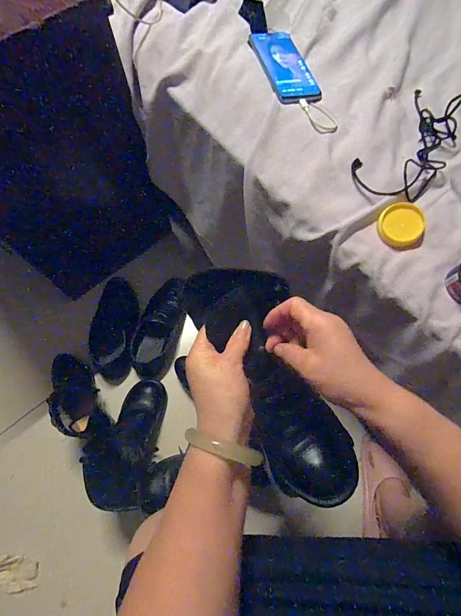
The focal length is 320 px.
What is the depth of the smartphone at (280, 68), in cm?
51.8
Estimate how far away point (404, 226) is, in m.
0.423
